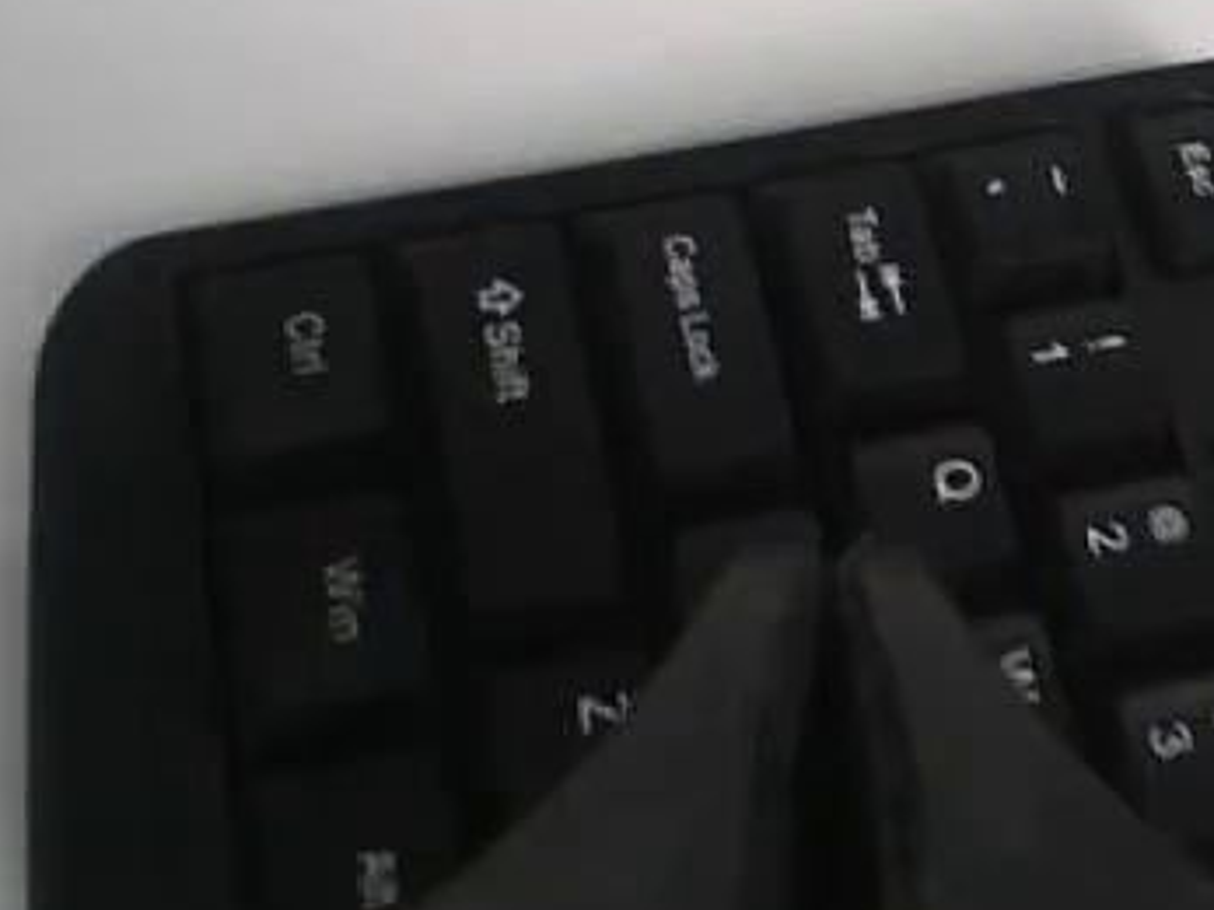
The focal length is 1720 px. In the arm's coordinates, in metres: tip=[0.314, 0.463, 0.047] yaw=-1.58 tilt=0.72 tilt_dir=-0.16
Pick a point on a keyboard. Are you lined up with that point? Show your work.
Keyboard: pixel (397, 474)
Going straight down, the gripper lands at: (727, 801)
Gap right in the picture ≈ -0.034 m
Gap up in the picture ≈ 0.029 m
Picture right, in the arm's axes = (cos(yaw), sin(yaw)) = (cos(-1.58), sin(-1.58)) = (-0.009, -1.000)
Picture up, in the arm's axes = (-sin(yaw), cos(yaw)) = (1.000, -0.009)
Move = gap right × picture right + gap up × picture up = -0.034 × (-0.009, -1.000) + 0.029 × (1.000, -0.009) = (0.029, 0.034) m
Goal = tip + move = (0.314, 0.463) + (0.029, 0.034) = (0.343, 0.497) m
Distance to move = √(0.029² + 0.034²) = 0.045 m
Lined up (within 0.02 m)? 0.045 ≥ 0.02, so no
